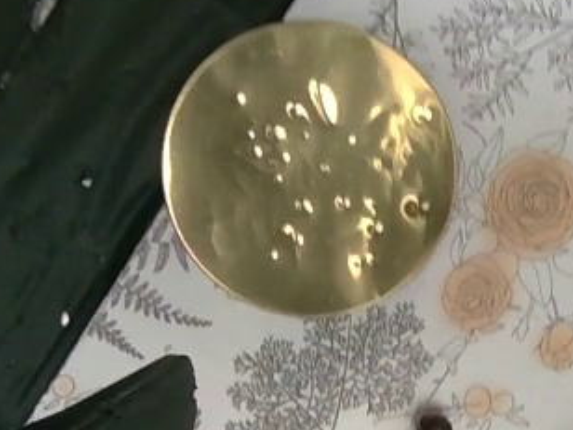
distance from camera to pixel (80, 261)? Reply in plain English.
28.1 cm or so.

How far off is pixel (439, 399) from whoever took this picture? Reply in plain English.
It's roughly 27.5 cm from the lens.

I need to know if pixel (86, 295) is closer than 60 cm to the camera. (Y/N)
Y

Could you estimate how far pixel (69, 298) is from the camera? Reply in plain English.
Roughly 28.2 cm.

Can you tell me which is farther away, pixel (119, 345) or pixel (324, 228)? Reply in plain English.
The farther one is pixel (119, 345).

Give the depth of pixel (332, 73) relative to the camera. Reply in plain English.
The depth is 20.1 cm.

What's the length of the vector from pixel (324, 228) to pixel (119, 345)? Reply in plain English.
Estimated: 11.5 cm.

